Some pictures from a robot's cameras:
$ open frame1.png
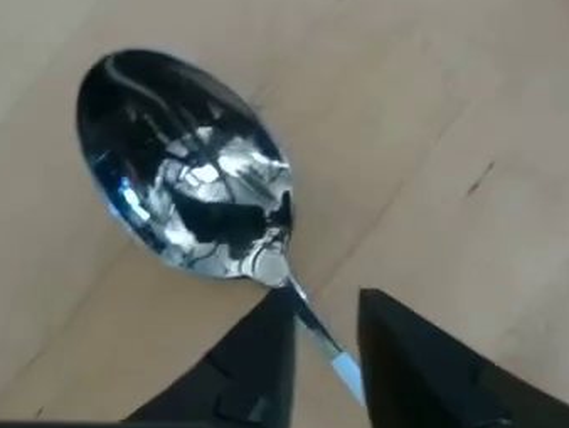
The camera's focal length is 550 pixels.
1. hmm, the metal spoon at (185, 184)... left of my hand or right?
Going by the photo, left.
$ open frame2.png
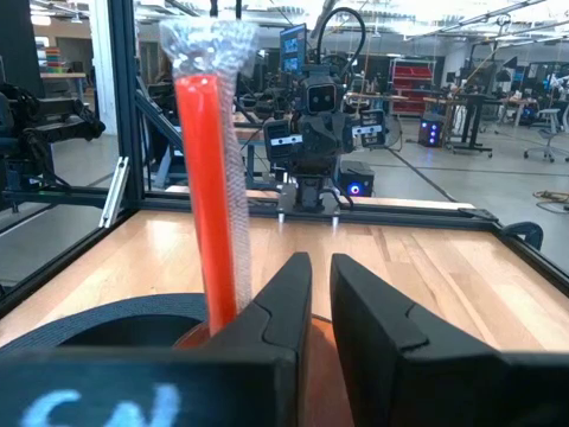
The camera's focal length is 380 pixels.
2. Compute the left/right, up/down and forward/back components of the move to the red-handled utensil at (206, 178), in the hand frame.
Shift 1.1 inches left, 1.3 inches up and 0.5 inches back.
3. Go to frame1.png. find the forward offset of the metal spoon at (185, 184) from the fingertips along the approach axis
About 0.2 inches.
